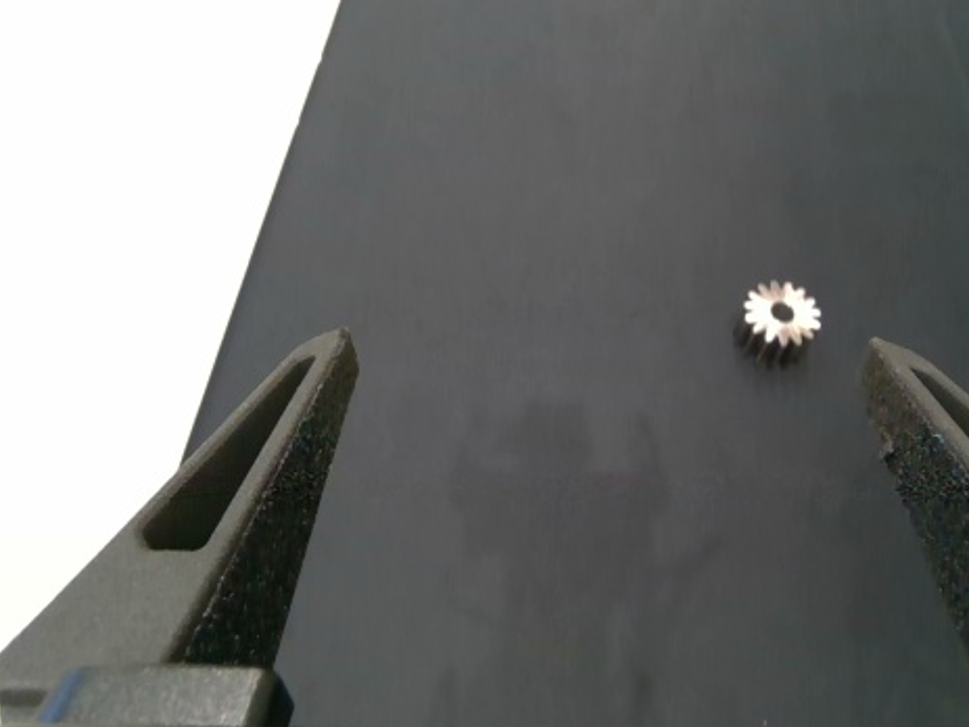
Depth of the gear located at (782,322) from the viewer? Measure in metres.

About 0.44 metres

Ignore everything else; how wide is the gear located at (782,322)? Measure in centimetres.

About 5 centimetres

